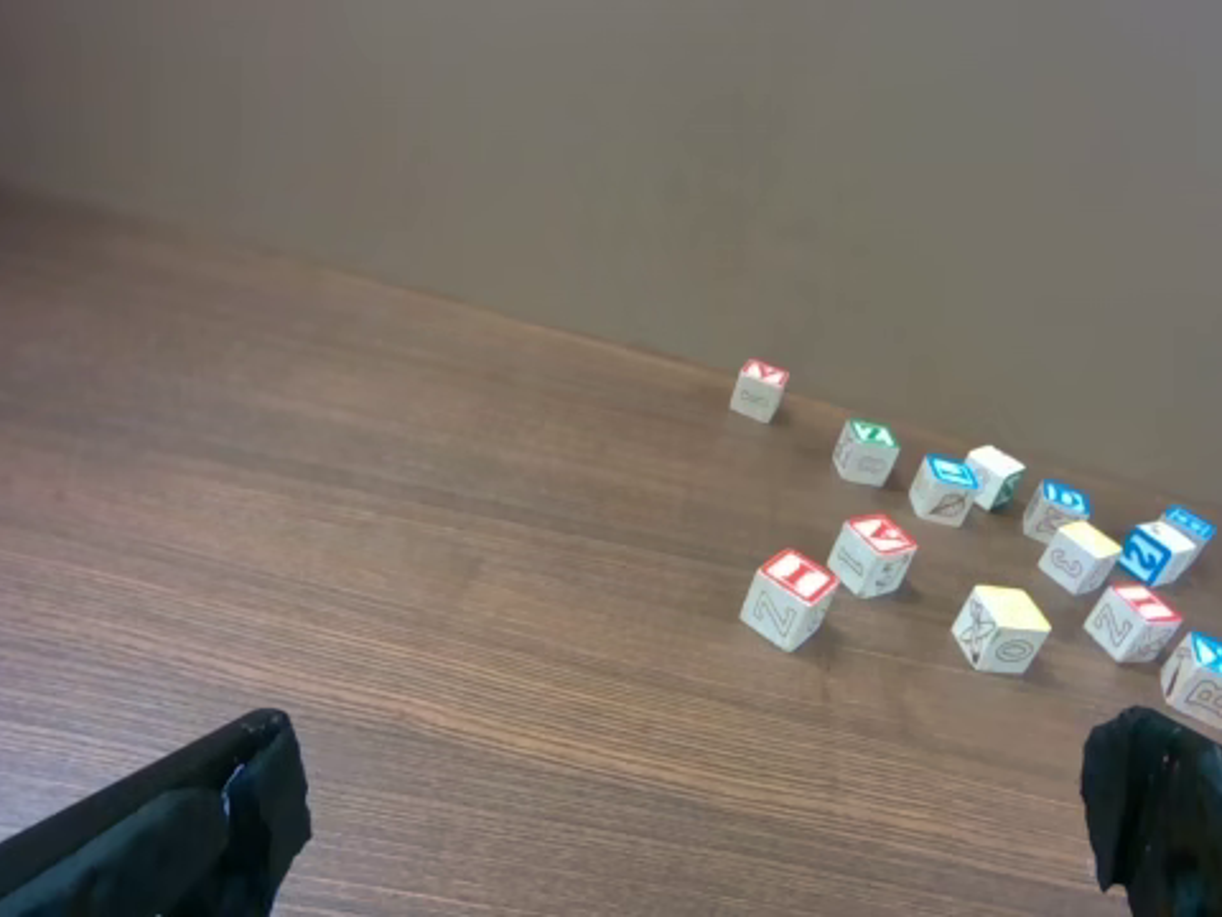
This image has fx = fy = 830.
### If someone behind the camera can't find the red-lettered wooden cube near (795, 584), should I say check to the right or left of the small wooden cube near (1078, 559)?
left

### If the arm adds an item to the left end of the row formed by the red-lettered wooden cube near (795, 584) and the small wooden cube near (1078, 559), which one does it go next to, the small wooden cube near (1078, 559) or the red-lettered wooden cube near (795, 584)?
the red-lettered wooden cube

